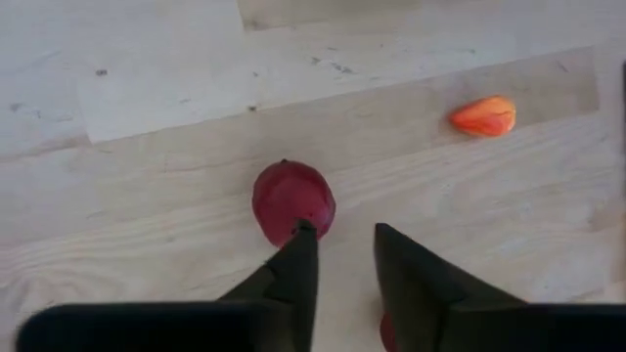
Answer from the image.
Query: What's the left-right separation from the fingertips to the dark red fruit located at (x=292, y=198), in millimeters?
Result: 22 millimeters to the left
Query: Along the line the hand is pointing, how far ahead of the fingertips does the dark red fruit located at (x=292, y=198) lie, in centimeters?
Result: 4.9 centimeters
